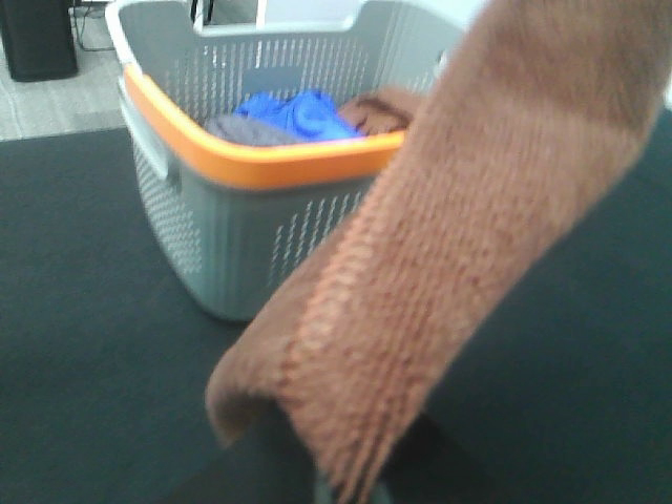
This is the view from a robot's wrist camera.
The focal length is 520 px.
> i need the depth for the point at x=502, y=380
42 cm
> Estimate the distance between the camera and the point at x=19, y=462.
30 cm
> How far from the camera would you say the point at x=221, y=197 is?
30 cm
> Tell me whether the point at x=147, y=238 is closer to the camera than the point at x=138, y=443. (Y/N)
N
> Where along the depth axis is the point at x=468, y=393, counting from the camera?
40 cm
